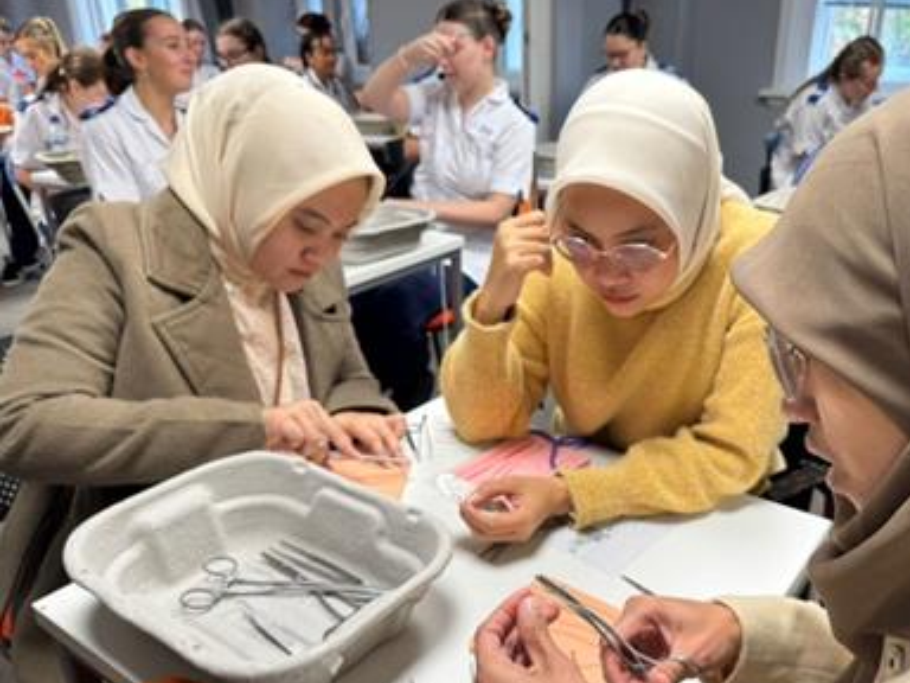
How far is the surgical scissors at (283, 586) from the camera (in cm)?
94.2
